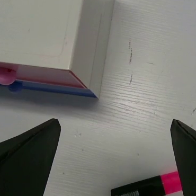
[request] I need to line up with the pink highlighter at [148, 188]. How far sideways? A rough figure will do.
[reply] Right 4 cm.
